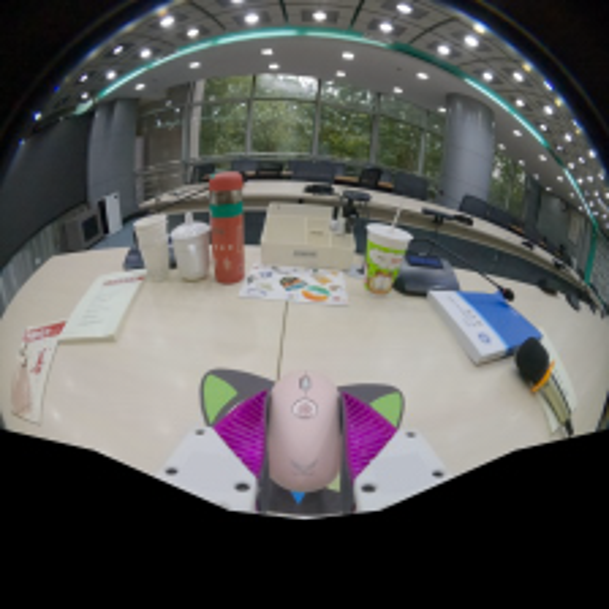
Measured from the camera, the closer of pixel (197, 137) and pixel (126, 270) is pixel (126, 270).
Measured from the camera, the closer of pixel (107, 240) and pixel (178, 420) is pixel (178, 420).
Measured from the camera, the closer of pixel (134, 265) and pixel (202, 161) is pixel (134, 265).
